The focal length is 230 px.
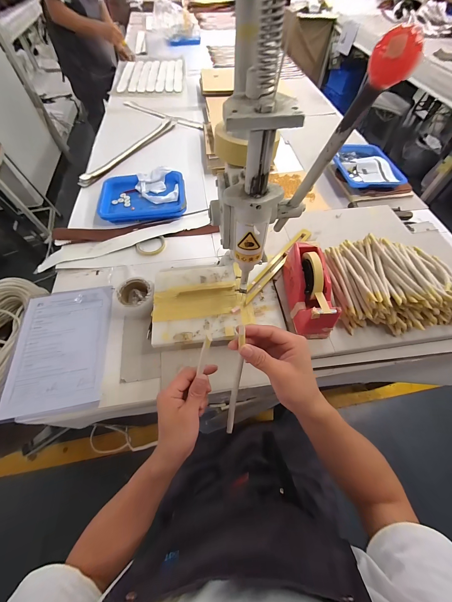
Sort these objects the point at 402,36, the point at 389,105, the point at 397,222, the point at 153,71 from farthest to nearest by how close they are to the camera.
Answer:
the point at 389,105 → the point at 153,71 → the point at 397,222 → the point at 402,36

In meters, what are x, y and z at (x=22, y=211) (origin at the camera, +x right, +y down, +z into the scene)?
(-1.206, -0.529, 1.348)

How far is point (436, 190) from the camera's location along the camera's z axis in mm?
1624

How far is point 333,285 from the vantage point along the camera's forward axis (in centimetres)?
52.3

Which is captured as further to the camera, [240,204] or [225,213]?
[225,213]

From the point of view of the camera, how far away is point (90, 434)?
103.5 cm

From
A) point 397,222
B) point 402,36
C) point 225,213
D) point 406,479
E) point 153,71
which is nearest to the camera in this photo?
point 402,36

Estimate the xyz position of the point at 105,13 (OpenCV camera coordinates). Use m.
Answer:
(-0.726, -1.729, 1.365)

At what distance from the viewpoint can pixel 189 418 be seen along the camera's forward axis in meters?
0.306

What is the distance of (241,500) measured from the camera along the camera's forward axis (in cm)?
40.9

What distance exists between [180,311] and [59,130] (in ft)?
7.523

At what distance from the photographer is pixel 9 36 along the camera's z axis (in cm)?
143.2

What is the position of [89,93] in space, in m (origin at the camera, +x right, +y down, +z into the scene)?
(-0.926, -1.411, 1.544)

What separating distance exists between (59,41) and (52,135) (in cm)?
65.6

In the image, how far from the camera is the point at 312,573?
231mm

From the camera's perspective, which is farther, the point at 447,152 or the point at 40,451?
the point at 447,152

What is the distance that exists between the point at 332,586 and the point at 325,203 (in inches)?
35.25

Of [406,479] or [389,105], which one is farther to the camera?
[389,105]

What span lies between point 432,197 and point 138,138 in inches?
78.38

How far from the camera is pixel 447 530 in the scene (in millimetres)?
860

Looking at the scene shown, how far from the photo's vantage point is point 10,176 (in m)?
1.384

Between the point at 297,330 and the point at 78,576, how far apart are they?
485mm

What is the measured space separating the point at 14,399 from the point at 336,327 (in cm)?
70.3
